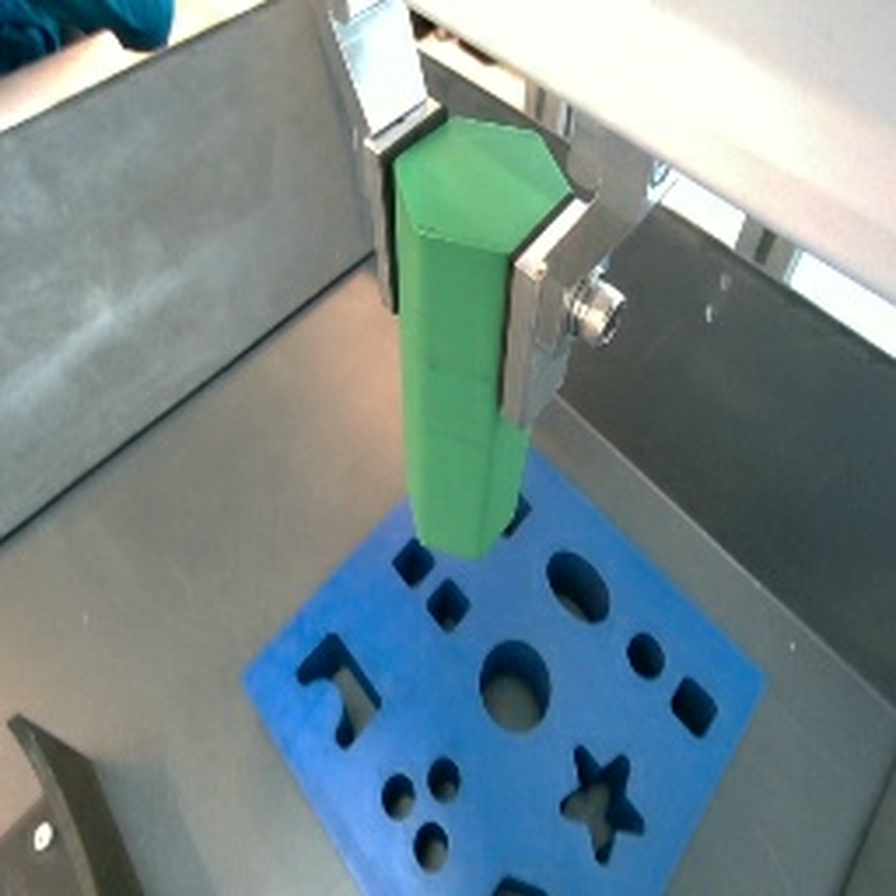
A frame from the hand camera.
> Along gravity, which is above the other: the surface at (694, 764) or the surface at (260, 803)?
The surface at (694, 764).
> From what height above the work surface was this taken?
Approximately 38.0 cm.
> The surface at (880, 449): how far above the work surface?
Approximately 12.3 cm.
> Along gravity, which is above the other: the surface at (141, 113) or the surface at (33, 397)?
The surface at (141, 113).
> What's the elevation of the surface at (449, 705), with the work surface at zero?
Approximately 4.9 cm.
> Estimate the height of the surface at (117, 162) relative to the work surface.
Approximately 14.5 cm.
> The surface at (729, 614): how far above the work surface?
Approximately 0.0 cm.
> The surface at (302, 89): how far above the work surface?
Approximately 12.7 cm.
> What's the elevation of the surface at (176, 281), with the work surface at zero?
Approximately 6.6 cm.
